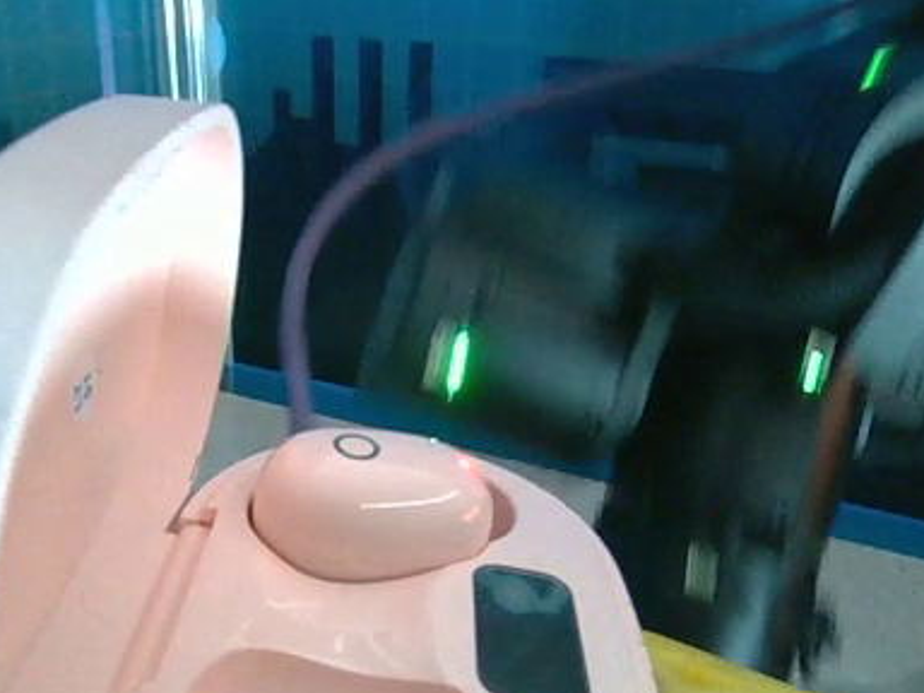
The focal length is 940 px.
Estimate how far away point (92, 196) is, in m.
0.052
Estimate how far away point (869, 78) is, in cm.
20.4
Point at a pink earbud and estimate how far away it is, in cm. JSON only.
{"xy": [354, 501], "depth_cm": 7.7}
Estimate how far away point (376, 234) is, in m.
0.791
